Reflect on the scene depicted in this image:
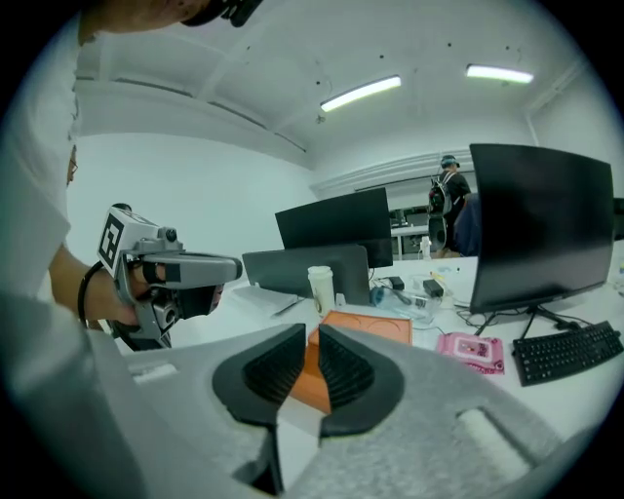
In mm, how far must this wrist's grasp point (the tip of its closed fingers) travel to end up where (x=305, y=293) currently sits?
631

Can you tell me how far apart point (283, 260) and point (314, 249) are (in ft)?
0.67

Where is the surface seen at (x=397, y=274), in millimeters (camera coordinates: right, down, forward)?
(487, 153, 783)

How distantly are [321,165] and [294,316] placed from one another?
3702 mm

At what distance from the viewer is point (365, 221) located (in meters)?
0.65

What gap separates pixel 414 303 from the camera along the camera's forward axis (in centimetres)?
44.5

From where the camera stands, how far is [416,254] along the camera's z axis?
3.10 meters

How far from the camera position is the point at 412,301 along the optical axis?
1.495ft

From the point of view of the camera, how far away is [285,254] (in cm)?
71.9

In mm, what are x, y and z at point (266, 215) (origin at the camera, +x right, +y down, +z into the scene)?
(-725, -499, 2178)

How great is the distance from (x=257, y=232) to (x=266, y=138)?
1917mm

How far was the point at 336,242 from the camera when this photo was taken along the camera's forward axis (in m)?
0.74

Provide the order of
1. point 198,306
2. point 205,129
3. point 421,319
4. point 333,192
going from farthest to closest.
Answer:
point 333,192 → point 205,129 → point 421,319 → point 198,306

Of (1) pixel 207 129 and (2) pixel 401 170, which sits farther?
(2) pixel 401 170

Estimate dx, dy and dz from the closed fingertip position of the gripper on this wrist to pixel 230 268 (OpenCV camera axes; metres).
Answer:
(-0.080, -0.032, 0.035)

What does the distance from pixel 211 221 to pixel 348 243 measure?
1.59m

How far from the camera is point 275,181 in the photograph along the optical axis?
2.42m

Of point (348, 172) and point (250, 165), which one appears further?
point (348, 172)

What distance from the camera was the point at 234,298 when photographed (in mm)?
753

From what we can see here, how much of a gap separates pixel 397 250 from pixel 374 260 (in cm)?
295.5

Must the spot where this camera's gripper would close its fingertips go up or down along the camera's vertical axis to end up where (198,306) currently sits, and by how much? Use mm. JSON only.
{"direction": "down", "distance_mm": 26}

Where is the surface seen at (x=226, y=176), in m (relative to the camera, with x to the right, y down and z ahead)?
(-1.157, -0.950, 1.676)

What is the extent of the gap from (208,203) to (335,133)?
10.788 feet

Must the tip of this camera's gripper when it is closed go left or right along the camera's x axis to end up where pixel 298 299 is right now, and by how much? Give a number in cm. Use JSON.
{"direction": "left", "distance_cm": 6.9}

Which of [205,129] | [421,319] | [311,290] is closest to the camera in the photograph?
[421,319]

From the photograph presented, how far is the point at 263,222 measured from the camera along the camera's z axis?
211.8cm

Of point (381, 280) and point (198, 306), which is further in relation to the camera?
point (381, 280)
